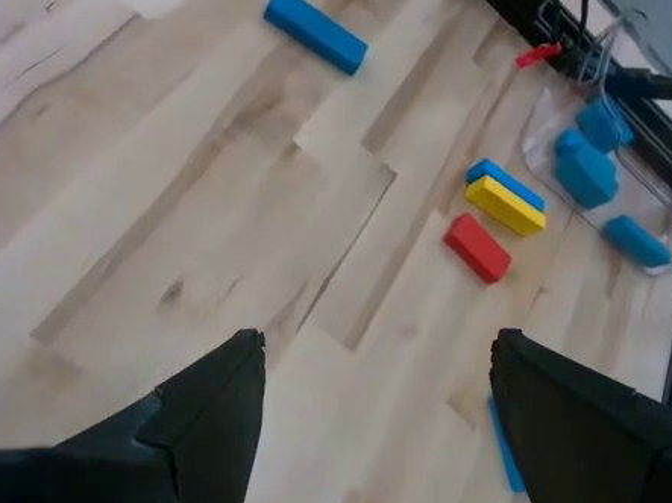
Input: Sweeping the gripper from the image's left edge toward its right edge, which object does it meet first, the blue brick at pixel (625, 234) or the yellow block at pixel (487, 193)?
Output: the yellow block
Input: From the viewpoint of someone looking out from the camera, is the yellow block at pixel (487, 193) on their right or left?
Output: right
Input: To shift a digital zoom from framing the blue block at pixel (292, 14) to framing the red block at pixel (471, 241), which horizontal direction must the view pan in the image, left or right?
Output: right
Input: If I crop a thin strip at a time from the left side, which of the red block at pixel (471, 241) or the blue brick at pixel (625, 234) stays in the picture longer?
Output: the blue brick
